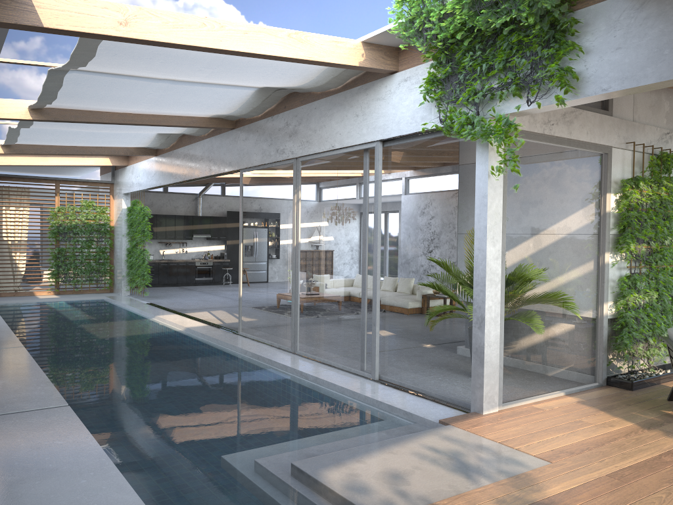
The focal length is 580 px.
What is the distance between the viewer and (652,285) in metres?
6.62

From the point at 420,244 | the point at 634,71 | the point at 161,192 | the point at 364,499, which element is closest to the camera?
the point at 364,499

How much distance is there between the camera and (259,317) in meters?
9.05

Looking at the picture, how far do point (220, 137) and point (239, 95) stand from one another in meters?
2.26

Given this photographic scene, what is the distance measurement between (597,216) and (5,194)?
1425 cm

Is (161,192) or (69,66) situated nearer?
(69,66)

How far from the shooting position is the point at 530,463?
13.8 ft

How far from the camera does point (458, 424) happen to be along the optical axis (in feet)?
16.6

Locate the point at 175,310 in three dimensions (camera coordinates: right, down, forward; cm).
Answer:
(-354, 126, 1279)

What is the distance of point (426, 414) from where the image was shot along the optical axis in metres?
5.42

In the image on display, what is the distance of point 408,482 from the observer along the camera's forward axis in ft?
12.6

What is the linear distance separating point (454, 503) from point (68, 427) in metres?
3.23

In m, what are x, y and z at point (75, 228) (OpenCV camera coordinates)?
(-7.01, -0.64, 15.64)

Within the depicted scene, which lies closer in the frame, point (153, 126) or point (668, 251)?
point (668, 251)

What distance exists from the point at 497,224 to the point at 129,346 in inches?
238

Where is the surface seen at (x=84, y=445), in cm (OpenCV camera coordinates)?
(-192, 147, 445)

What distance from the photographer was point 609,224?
645cm

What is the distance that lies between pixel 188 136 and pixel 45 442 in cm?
811

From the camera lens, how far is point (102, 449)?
4374mm

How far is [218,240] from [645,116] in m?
15.3

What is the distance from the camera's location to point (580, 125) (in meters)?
6.06

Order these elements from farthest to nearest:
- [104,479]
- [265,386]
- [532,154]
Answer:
[265,386] → [532,154] → [104,479]

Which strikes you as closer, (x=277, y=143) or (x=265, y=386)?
(x=265, y=386)
